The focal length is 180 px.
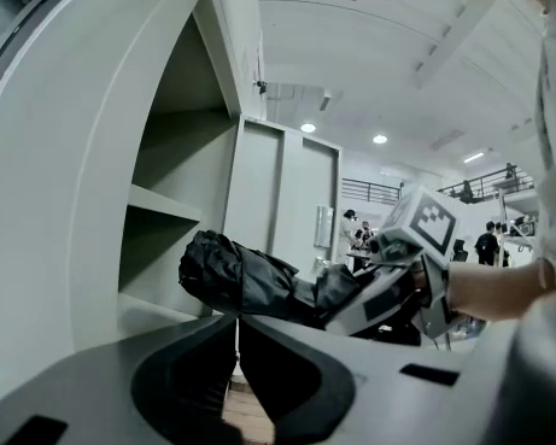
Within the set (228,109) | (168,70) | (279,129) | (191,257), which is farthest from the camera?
(279,129)

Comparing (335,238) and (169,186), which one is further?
(335,238)

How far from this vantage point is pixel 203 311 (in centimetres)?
31.7

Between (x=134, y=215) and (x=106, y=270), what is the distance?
13.93 inches

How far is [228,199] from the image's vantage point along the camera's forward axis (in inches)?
12.71

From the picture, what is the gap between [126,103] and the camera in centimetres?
5.8

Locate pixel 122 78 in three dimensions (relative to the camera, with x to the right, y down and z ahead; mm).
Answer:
(-67, -69, 51)

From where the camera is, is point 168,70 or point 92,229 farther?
point 168,70

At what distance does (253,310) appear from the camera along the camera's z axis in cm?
16.5

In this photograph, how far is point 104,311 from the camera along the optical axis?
0.188 feet

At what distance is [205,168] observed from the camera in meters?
0.338

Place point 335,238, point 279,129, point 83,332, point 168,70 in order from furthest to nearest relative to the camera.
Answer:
1. point 335,238
2. point 279,129
3. point 168,70
4. point 83,332

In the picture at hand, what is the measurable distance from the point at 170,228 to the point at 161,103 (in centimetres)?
28.1

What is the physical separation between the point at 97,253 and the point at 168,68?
0.310 metres

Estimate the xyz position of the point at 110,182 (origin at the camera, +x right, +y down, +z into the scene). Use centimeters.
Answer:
(-7.4, -1.9, 5.9)

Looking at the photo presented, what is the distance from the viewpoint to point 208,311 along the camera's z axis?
318mm

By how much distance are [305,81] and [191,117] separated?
5.776ft

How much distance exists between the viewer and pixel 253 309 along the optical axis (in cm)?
16.5

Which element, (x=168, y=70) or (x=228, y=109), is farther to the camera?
(x=228, y=109)

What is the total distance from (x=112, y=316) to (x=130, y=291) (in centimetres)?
36.1

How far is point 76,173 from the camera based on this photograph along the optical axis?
0.137 feet

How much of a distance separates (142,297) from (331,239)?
44.3 cm

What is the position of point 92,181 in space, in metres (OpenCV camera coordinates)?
(-0.073, -0.018, 0.049)
